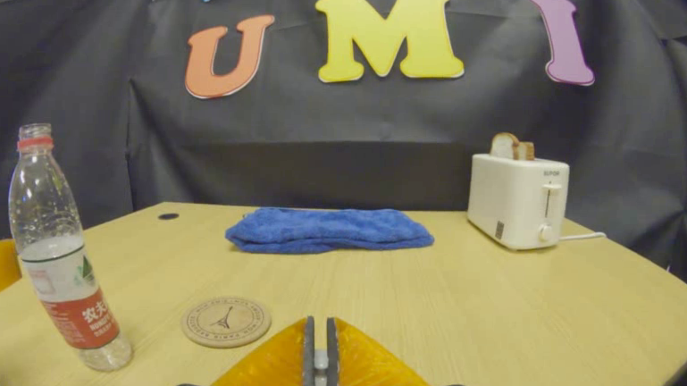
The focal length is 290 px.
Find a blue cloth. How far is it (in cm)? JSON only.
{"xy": [272, 230], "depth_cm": 49.7}
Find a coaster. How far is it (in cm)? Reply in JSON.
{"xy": [225, 321], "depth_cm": 25.7}
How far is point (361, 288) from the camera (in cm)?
33.9
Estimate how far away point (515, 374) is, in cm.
16.0
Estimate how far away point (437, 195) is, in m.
0.65
